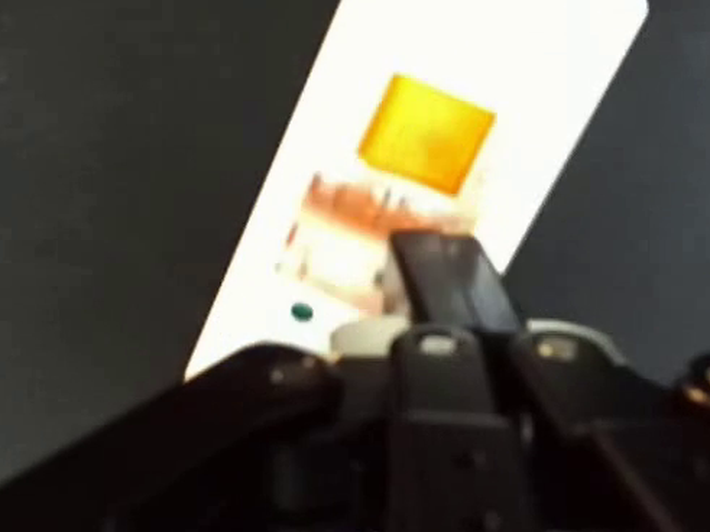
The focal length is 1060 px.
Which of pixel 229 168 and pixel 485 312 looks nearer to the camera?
pixel 485 312

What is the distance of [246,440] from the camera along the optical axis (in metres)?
0.109

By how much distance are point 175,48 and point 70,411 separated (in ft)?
0.356

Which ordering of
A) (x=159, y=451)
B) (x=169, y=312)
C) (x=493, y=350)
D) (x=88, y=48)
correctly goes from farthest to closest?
(x=169, y=312) > (x=88, y=48) > (x=493, y=350) > (x=159, y=451)

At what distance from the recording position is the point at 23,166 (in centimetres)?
26.6

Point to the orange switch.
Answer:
[425, 133]

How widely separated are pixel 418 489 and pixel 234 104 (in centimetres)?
17.2

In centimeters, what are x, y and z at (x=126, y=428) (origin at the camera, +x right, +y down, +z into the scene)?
(-2.4, 1.7, 10.9)

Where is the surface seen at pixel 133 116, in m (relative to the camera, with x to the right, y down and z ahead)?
(-0.055, -0.037, 0.258)

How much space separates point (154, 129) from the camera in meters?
0.259

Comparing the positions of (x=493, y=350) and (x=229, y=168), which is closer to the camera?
(x=493, y=350)

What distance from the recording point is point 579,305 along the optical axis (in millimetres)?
267

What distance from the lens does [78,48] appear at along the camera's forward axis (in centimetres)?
25.3

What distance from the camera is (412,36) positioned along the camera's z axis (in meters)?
0.189

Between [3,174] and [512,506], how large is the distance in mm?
207

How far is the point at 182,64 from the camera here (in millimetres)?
252

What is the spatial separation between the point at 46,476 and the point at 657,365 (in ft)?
0.652

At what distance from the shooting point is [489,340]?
0.456 feet
